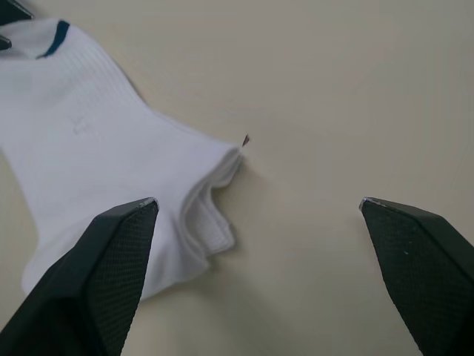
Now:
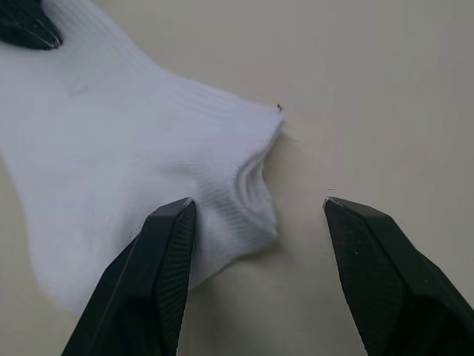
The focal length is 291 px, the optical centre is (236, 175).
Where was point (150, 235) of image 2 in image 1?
on the gripper
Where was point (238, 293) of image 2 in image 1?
[198, 292]
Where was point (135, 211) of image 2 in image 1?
hidden
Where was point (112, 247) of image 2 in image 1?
hidden
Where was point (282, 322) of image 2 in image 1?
[231, 317]
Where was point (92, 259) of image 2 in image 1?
hidden
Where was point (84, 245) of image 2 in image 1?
hidden
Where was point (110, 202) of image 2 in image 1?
hidden
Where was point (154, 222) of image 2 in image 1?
on the gripper
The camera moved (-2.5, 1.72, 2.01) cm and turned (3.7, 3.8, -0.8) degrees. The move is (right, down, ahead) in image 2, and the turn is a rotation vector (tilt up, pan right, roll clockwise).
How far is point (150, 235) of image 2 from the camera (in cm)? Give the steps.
In image 1: it moves with the camera, so can't triangulate
Depth by eye: about 6.8 cm
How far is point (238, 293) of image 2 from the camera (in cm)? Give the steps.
In image 1: (198, 292)
Lens distortion: small
Corrected for the turn = (198, 292) rotated by (-3.7, -3.8, 0.8) degrees = (175, 315)
Parallax in x = 175 - 238 = -63 px
Pixels from centre = 175 - 236 = -61 px
Depth = (focal length * move right - pixels from centre * move ahead) / parallax = (291 * (-2.5) - (-61) * 2.01) / (-63) = (-727.5 - (-122.61)) / (-63) = -604.89 / (-63) = 9.6 cm
